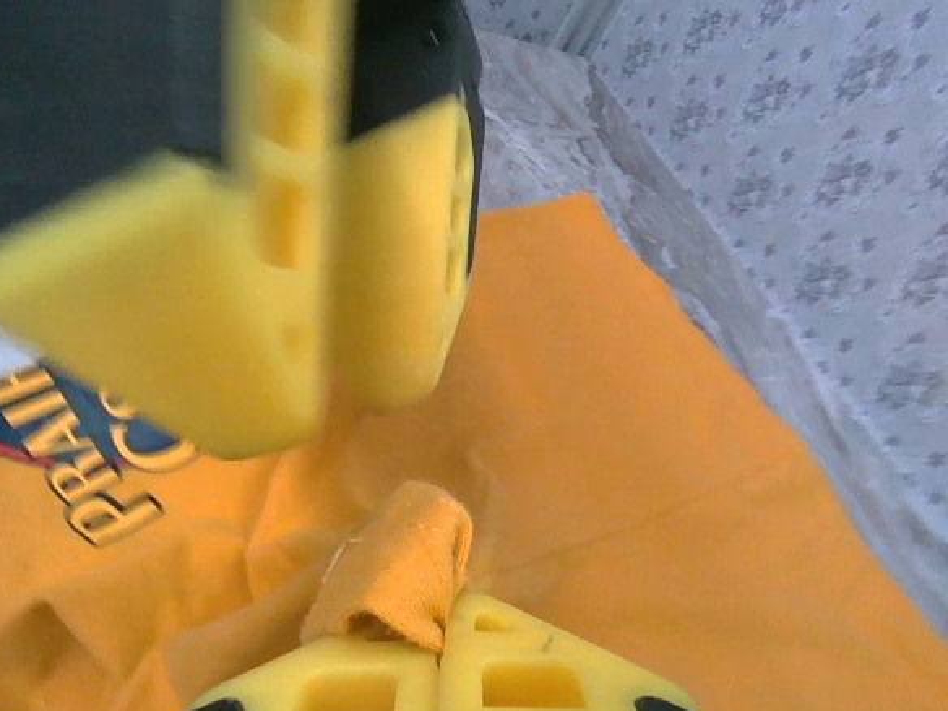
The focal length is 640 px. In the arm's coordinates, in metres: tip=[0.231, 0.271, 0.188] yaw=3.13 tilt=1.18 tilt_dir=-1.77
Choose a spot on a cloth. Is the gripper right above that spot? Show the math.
Cloth: at (393, 577)
Spot straight below the gripper: (437, 630)
Error right in the picture ~ -0.014 m
Error up in the picture ~ 0.000 m
Picture right, in the arm's axes = (cos(yaw), sin(yaw)) = (cos(3.13), sin(3.13)) = (-1.000, 0.012)
Picture up, in the arm's axes = (-sin(yaw), cos(yaw)) = (-0.012, -1.000)
Move = error right * picture right + error up * picture up = -0.014 * (-1.000, 0.012) + 0.000 * (-0.012, -1.000) = (0.014, 0.000) m
Target = tip + move = (0.231, 0.271) + (0.014, 0.000) = (0.245, 0.271) m
Length of the move = sqrt(0.014**2 + 0.000**2) = 0.014 m
Lined up (within 0.02 m)? 0.014 < 0.02, so yes
